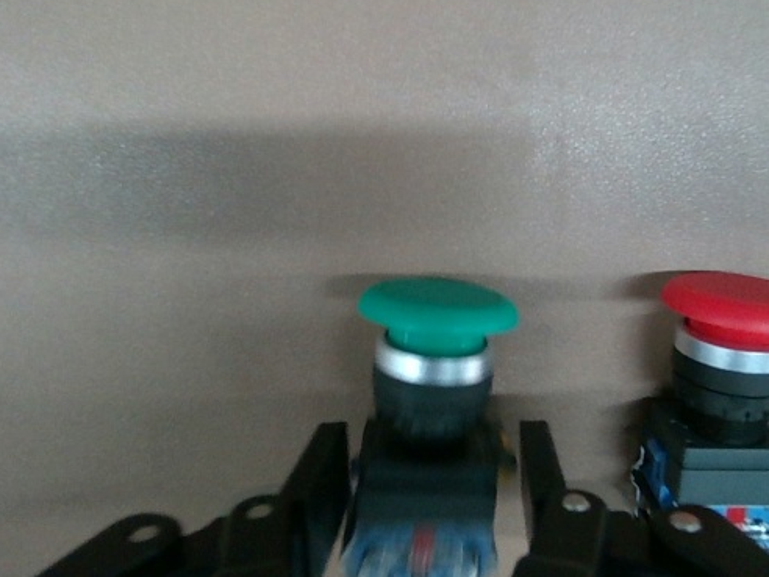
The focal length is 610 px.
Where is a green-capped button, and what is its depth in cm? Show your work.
Position in the image: (435, 316)
Opposite edges: (359, 310), (516, 324)
Size in pixels = √((516 - 359)² + (324 - 310)²) = 158 px
Actual size ≈ 3.7 cm
Depth = focal length × actual size / size in pixels = 610 × 3.7 / 158 = 14.3 cm
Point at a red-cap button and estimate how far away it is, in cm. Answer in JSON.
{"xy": [738, 311], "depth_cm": 14.4}
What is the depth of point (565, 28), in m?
0.16
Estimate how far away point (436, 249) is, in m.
0.17
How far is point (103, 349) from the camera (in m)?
0.17
